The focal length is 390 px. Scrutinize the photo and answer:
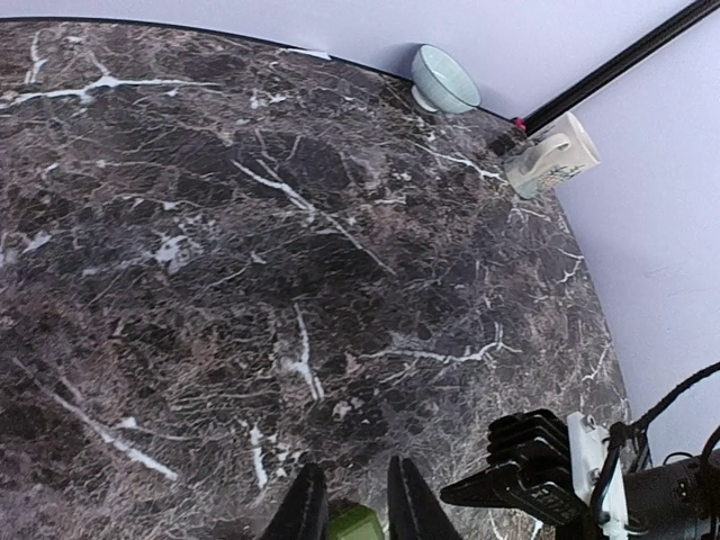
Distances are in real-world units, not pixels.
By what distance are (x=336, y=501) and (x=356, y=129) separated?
13.56 inches

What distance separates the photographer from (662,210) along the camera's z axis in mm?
575

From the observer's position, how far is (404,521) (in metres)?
0.069

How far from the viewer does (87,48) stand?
0.241 metres

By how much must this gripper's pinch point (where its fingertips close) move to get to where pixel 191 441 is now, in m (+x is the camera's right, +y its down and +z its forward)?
(-0.096, 0.046, 0.107)

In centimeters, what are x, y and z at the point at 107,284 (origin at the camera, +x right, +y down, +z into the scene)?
(-14.8, 0.8, 20.4)

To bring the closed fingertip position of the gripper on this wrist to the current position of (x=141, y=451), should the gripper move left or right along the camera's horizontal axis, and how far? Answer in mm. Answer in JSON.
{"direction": "left", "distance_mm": 121}

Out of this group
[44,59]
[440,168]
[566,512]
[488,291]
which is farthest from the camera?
[440,168]

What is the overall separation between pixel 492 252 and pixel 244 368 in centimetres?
33.5

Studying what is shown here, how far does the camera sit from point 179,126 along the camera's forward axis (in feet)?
0.889

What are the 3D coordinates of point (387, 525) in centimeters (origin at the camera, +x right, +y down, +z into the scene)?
(2.8, 18.8, 24.3)

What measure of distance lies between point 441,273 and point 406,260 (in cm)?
4.6

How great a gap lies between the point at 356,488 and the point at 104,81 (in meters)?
0.369

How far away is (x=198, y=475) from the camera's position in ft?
0.633

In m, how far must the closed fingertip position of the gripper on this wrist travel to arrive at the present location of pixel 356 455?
0.180

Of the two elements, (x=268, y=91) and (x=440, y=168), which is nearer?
(x=268, y=91)

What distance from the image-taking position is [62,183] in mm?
203

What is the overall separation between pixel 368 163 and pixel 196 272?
21.4cm

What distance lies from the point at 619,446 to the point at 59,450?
0.860ft

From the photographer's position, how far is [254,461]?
0.215 meters

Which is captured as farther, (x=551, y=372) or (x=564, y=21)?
(x=564, y=21)

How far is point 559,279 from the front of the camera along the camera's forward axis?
54.7 cm

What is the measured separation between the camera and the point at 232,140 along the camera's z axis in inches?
11.62

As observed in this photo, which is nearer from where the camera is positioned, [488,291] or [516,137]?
[488,291]

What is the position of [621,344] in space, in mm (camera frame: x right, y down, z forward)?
(566, 153, 659)

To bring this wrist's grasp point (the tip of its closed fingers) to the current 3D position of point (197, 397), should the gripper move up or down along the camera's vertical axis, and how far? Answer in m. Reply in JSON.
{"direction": "down", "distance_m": 0.022}

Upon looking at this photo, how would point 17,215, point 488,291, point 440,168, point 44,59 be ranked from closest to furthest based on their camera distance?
point 17,215
point 44,59
point 488,291
point 440,168
